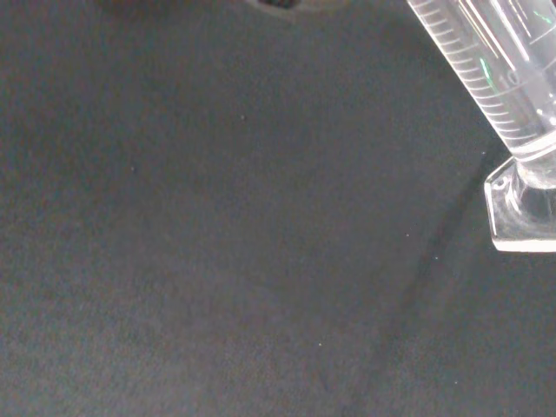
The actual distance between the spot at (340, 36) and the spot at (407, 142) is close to 6.2 cm.
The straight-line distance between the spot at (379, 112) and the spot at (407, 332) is 11.1 cm.
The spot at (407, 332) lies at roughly 26.5 cm from the camera.
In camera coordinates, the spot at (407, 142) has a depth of 26.8 cm.
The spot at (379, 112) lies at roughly 26.7 cm from the camera.
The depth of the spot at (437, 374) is 26.6 cm.
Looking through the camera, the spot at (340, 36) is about 26.6 cm away.
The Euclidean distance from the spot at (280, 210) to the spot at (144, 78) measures 9.1 cm.
